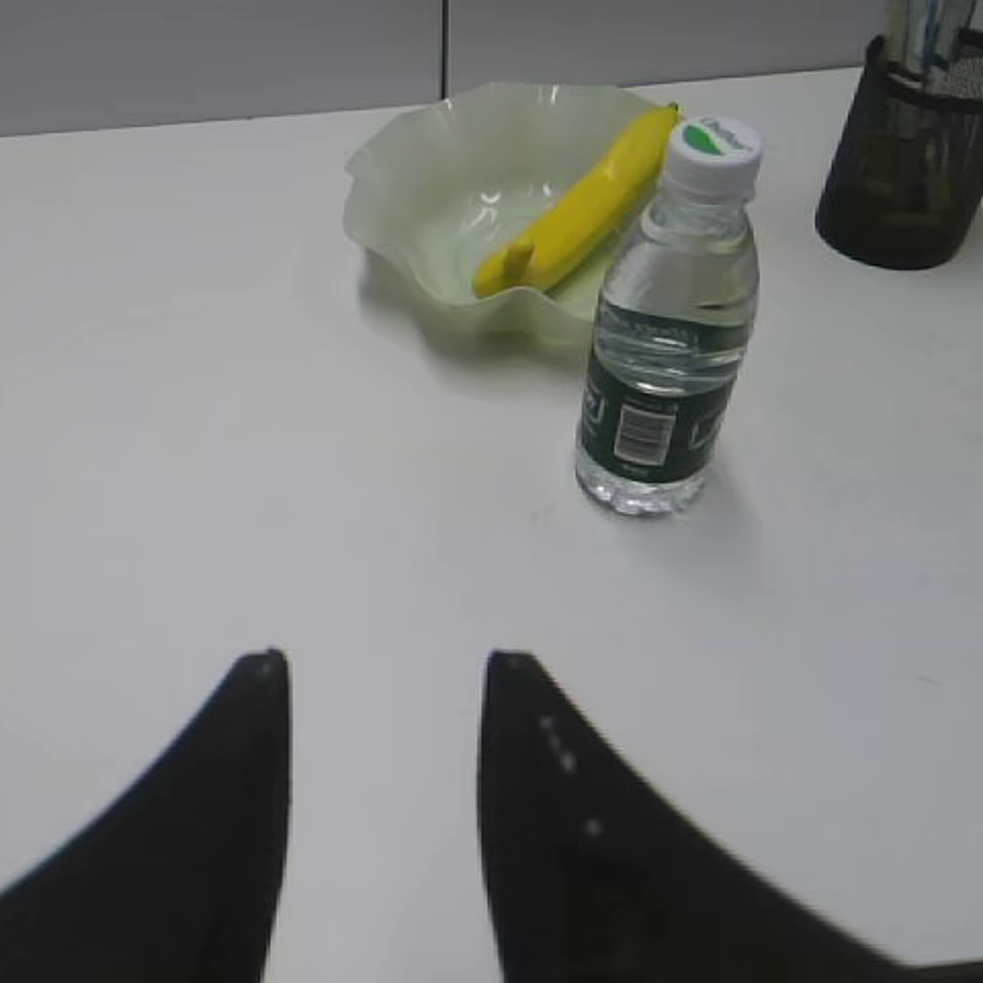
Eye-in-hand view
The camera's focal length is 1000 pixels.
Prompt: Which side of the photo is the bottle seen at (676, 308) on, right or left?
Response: right

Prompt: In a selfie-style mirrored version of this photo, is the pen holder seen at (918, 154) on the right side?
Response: no

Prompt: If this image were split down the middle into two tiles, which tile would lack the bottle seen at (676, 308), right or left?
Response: left

